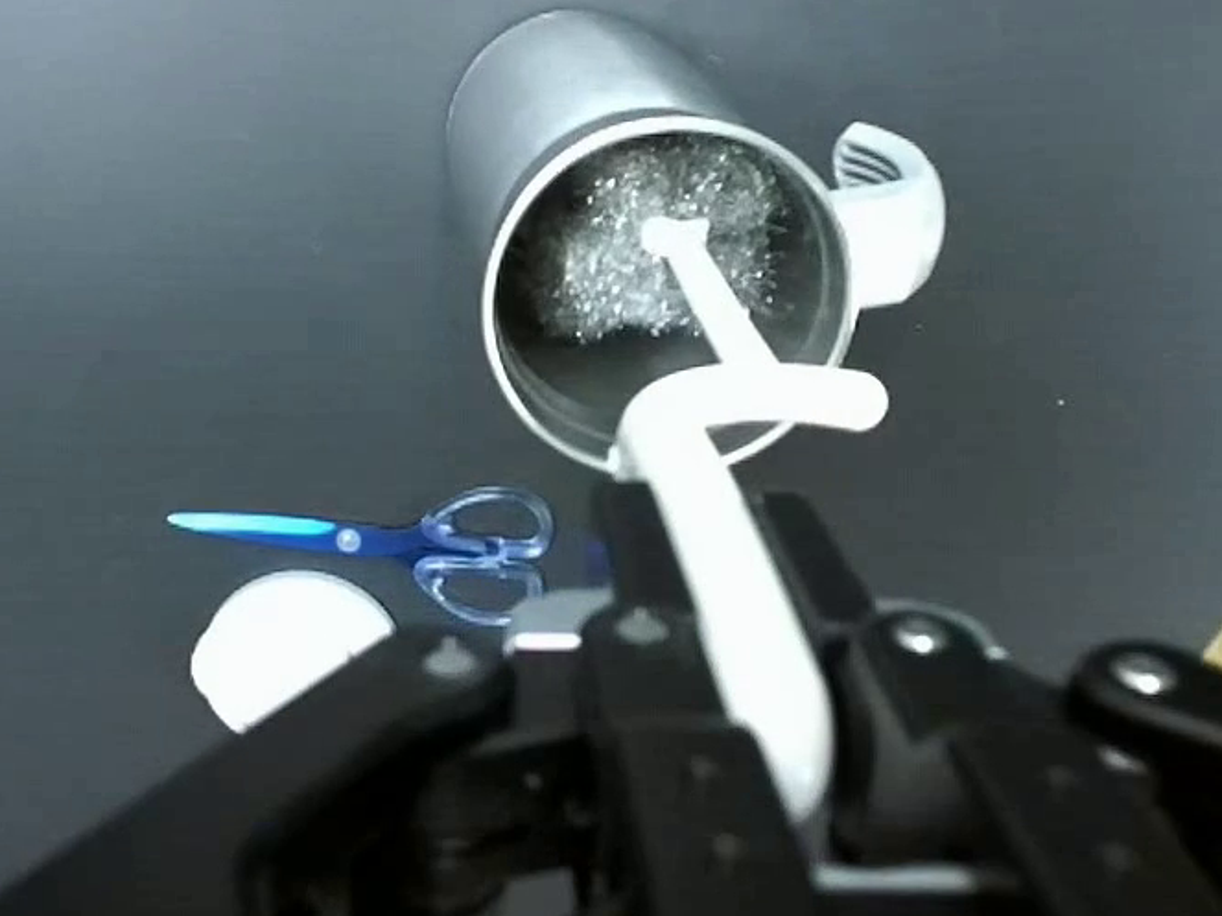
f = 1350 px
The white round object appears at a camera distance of 0.578 m.
